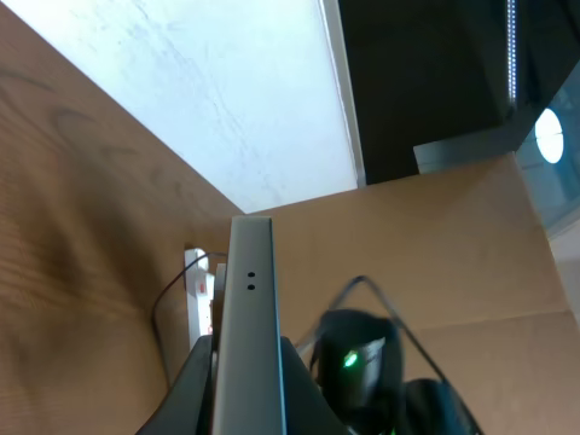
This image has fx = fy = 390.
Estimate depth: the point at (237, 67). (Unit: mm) Roughly 607 millimetres
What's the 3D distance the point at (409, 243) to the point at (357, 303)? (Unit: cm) Roughly 21 centimetres
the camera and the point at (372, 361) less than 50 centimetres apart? Yes
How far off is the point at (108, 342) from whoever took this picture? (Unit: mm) Roughly 502 millimetres
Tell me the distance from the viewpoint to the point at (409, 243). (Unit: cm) Roughly 106 centimetres
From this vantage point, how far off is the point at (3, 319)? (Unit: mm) Roughly 356 millimetres
